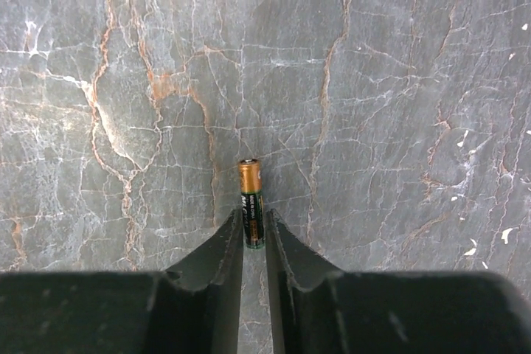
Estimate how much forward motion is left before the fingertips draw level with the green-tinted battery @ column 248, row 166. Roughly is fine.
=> 1 centimeter
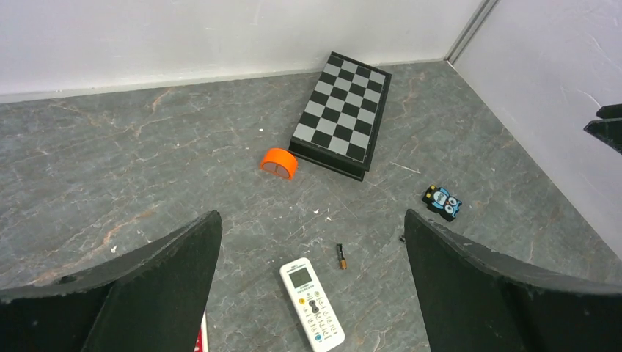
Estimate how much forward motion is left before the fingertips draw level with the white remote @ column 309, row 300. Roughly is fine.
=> 7 centimeters
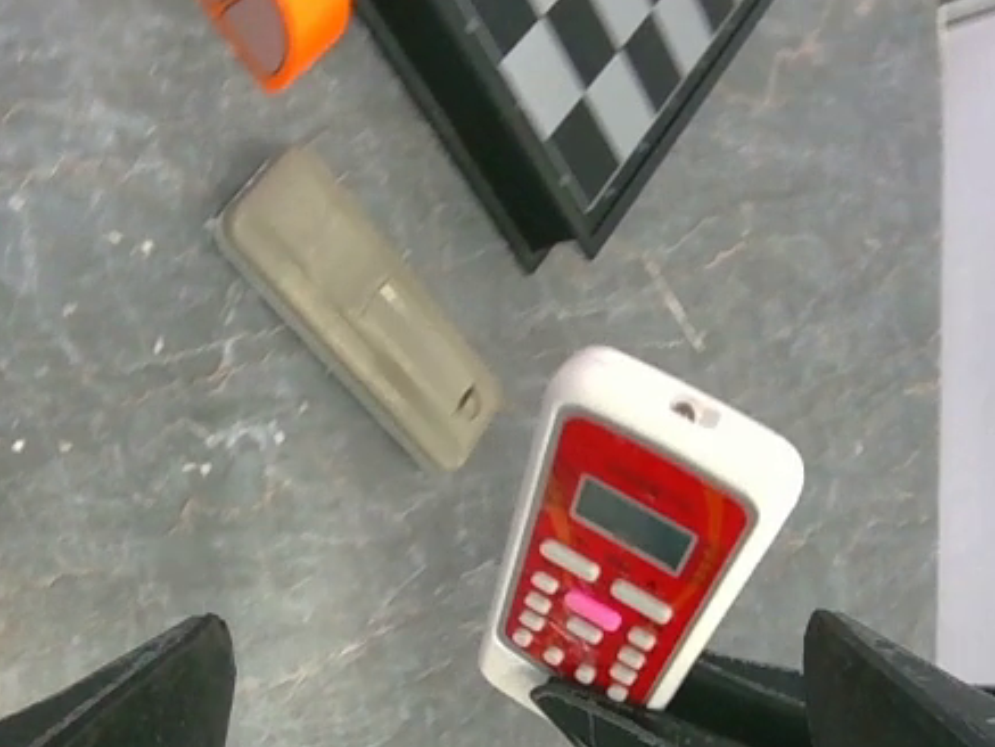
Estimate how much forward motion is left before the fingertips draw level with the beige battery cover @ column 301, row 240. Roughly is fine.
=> 21 centimeters
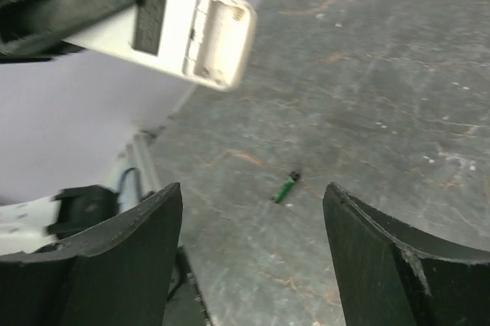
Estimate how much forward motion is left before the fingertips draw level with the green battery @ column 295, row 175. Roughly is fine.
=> 13 centimeters
